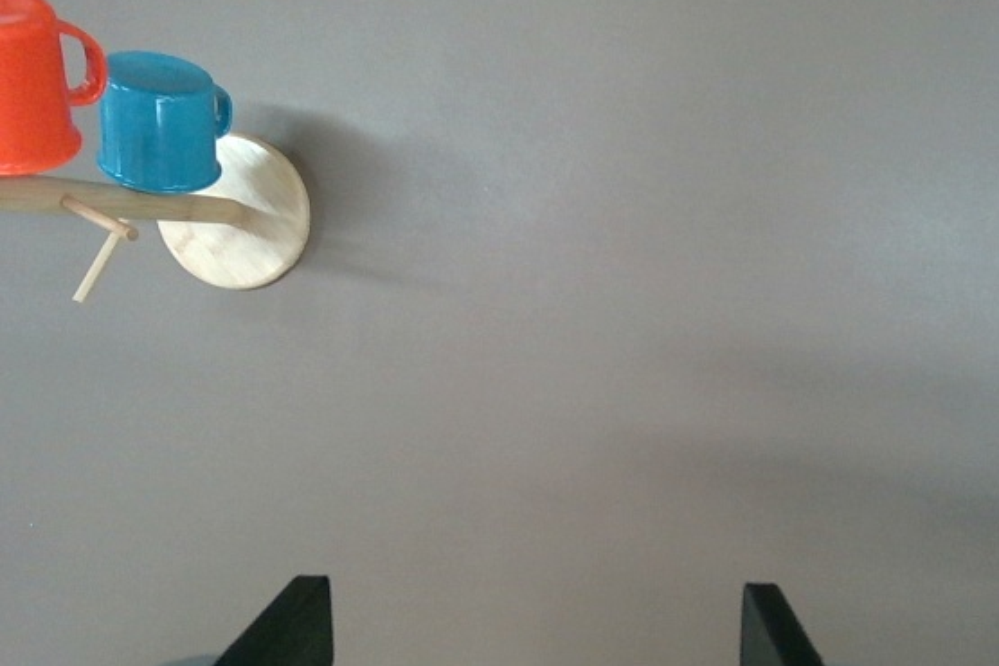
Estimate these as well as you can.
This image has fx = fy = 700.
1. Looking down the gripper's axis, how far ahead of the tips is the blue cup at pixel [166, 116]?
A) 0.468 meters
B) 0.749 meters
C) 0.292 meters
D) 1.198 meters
C
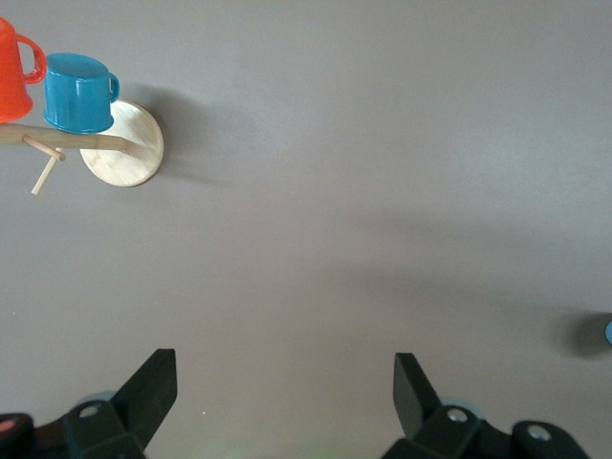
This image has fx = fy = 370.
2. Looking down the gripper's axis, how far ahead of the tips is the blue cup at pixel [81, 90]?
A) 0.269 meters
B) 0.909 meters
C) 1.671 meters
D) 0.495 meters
A
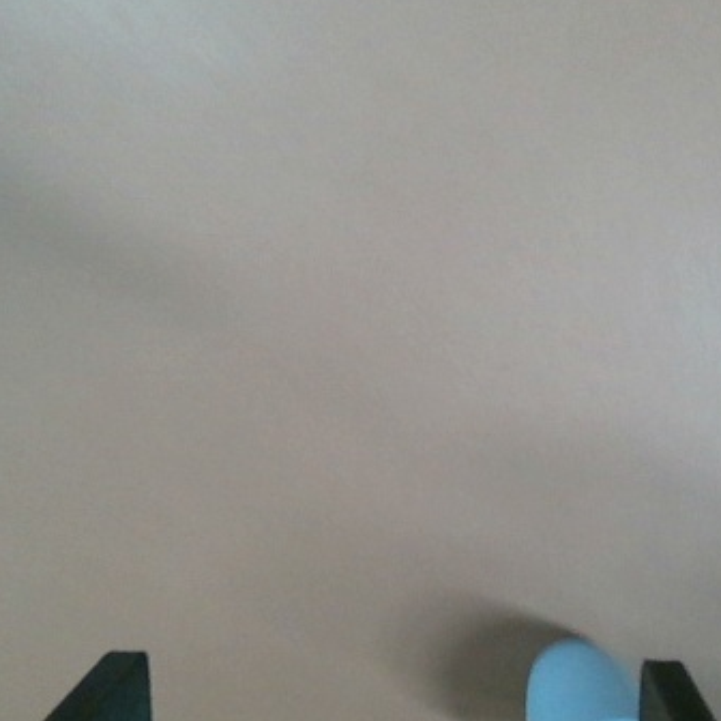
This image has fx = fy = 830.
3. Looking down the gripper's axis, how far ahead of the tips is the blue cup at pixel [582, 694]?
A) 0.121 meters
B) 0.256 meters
B
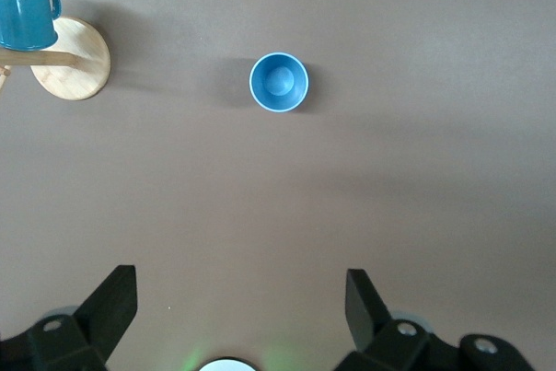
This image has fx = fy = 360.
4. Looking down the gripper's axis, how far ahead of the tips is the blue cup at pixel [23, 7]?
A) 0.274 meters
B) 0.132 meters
A
